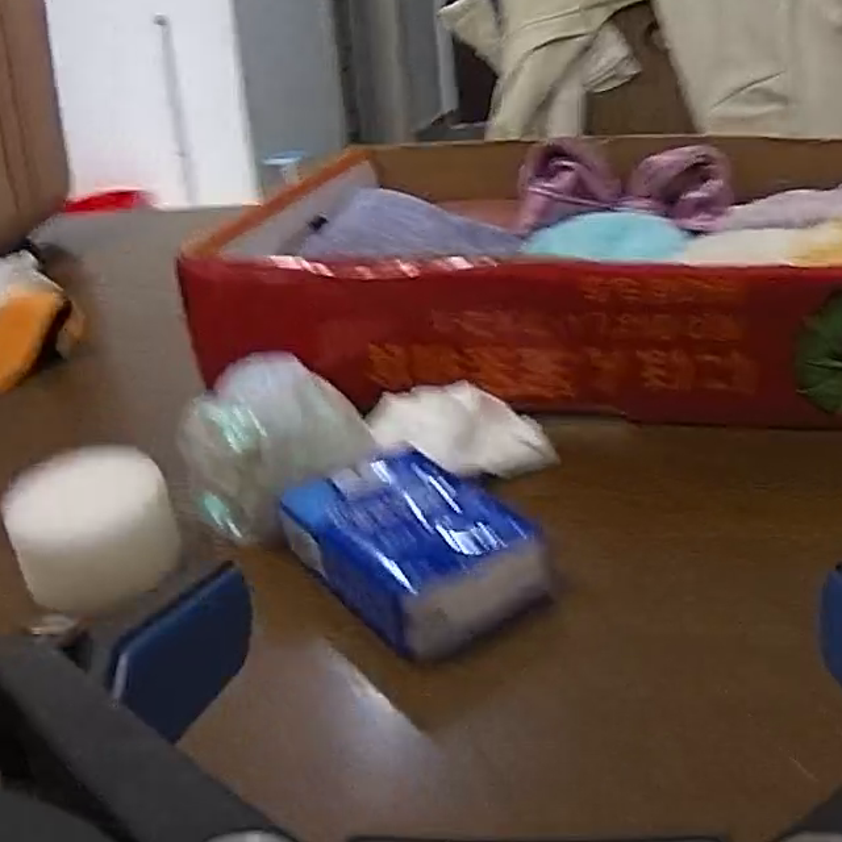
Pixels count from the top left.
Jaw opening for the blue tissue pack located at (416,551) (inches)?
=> 2.1 inches
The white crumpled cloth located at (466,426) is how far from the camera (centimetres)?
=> 35.3 centimetres
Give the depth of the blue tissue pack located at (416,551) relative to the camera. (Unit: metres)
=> 0.271 metres
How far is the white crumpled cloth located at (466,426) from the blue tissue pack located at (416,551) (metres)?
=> 0.087 metres
